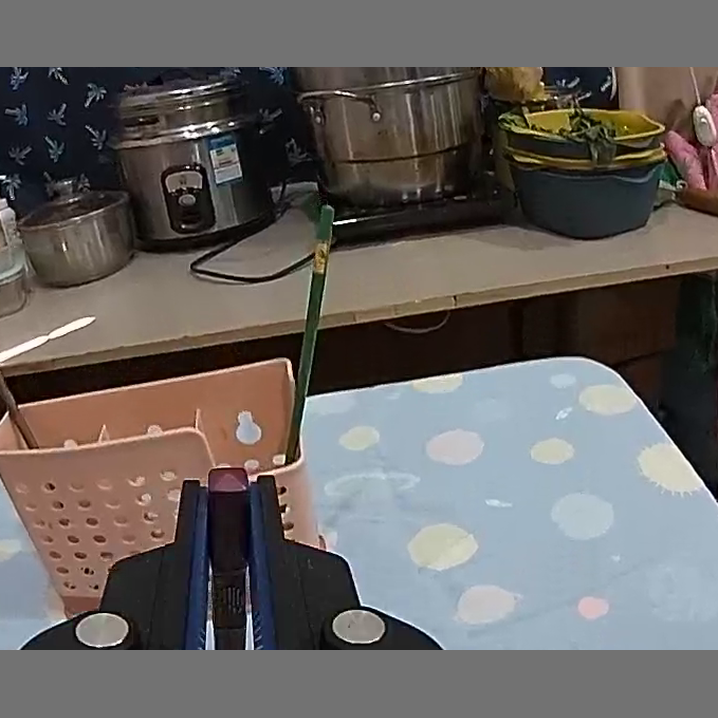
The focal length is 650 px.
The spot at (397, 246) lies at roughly thirty-six inches from the camera.
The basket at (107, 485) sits fourteen inches from the camera.
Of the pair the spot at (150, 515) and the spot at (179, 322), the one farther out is the spot at (179, 322).
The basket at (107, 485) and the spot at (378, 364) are twenty-two inches apart.
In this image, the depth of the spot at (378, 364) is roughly thirty-five inches.
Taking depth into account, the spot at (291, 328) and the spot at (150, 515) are fifteen inches apart.
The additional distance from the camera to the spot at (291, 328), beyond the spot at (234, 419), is thirteen inches.
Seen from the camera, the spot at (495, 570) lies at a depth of sixteen inches.
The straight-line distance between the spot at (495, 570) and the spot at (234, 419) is eight inches.
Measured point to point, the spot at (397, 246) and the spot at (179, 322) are thirteen inches apart.
